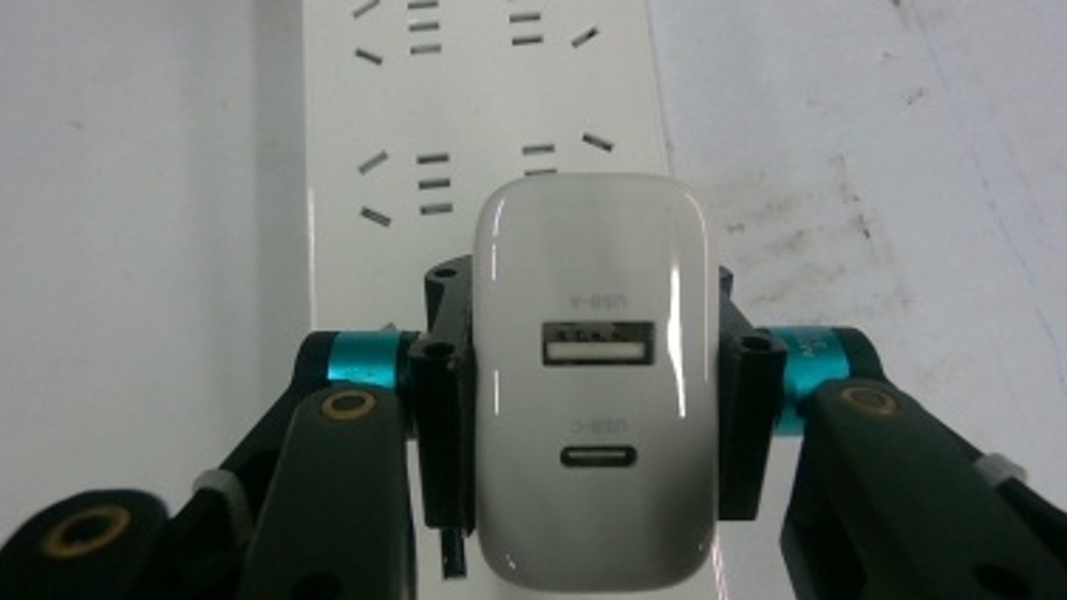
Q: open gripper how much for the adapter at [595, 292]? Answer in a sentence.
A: The adapter at [595, 292] has a width of 3.3 centimeters.
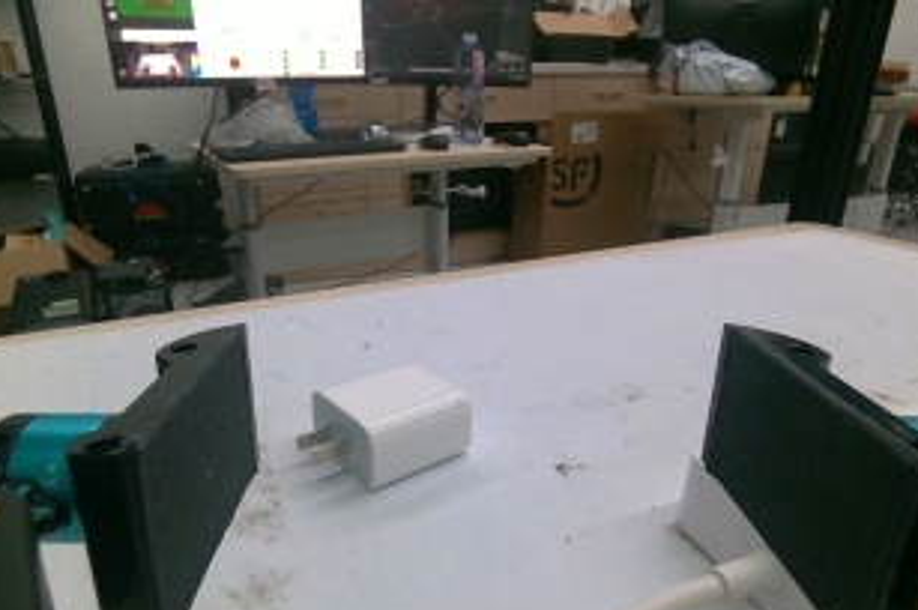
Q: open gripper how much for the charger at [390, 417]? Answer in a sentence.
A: The charger at [390, 417] has a width of 4.3 centimeters.
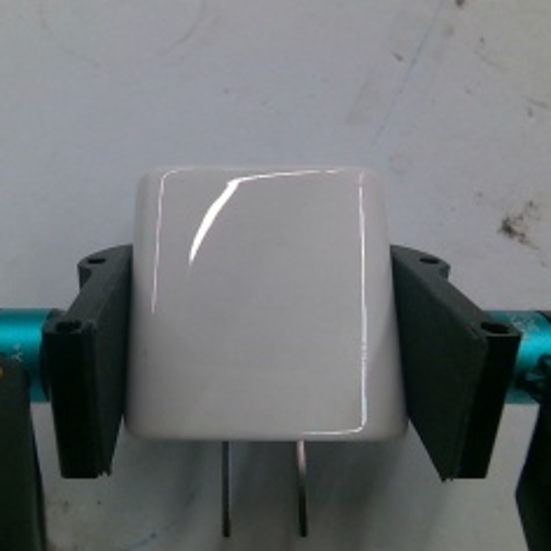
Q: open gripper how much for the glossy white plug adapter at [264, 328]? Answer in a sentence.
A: The glossy white plug adapter at [264, 328] has a width of 4.0 centimeters.
